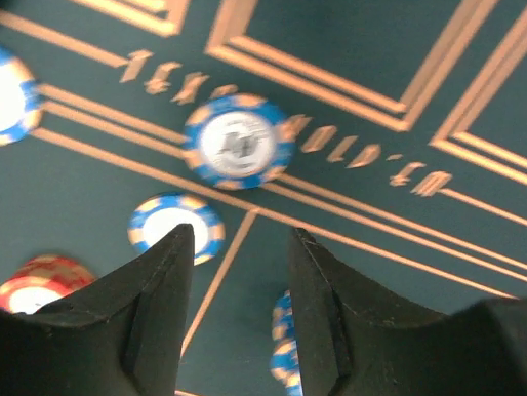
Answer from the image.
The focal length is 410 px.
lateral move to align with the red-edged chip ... 8.8 cm to the left
